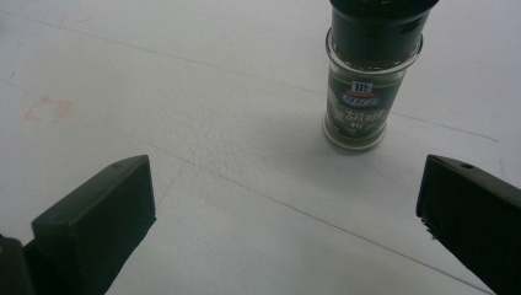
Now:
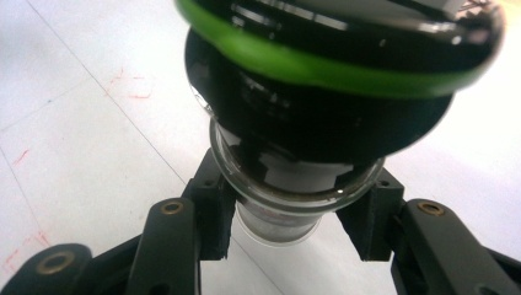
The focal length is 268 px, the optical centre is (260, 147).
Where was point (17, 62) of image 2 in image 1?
out of view
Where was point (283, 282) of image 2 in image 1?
[196, 59]
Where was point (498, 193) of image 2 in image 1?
out of view
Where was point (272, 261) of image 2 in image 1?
[188, 54]
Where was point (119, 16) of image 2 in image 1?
out of view
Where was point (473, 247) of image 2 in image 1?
on the gripper
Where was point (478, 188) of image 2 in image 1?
out of view
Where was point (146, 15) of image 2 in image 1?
out of view
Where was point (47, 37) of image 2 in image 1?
out of view
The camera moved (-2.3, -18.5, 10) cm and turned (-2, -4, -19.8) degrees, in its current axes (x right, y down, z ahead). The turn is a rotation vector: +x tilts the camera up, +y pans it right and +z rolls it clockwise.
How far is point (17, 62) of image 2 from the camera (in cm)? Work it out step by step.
Match in image 1: out of view, so can't triangulate
Depth by eye ≈ 26.9 cm
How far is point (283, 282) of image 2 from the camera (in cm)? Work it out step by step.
Match in image 1: (196, 59)
Lens distortion: small
With the camera's turn undone = (196, 59) rotated by (2, 4, 19.8) degrees = (249, 36)
Disparity in y = 36 - 282 = -246 px
Pixels from centre = 36 - 147 = -111 px
Depth = (focal length · move down - pixels from centre · move ahead) / disparity = (268 · (-18.5) - (-111) · 10) / (-246) = (-4958 - (-1110)) / (-246) = -3848 / (-246) = 15.6 cm
